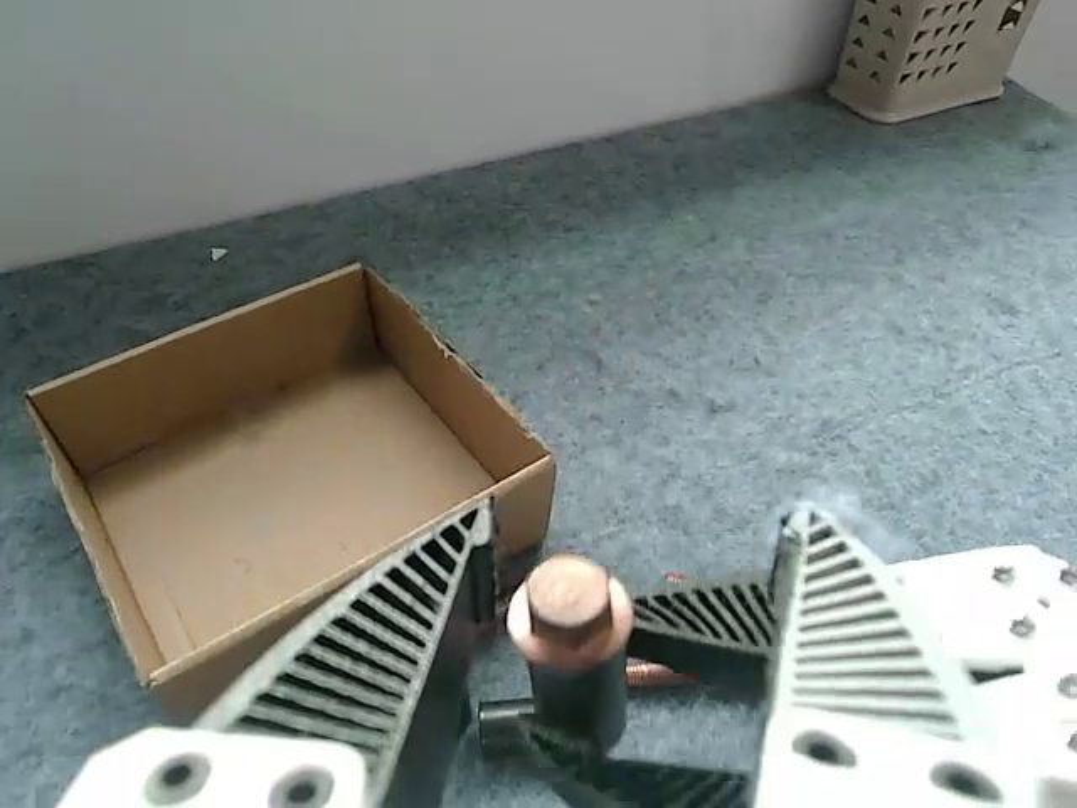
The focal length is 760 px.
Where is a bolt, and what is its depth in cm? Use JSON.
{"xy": [569, 606], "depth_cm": 12.6}
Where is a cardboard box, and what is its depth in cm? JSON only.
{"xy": [256, 453], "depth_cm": 34.6}
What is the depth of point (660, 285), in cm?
44.4
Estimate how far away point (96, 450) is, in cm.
32.9
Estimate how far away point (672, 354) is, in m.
0.404
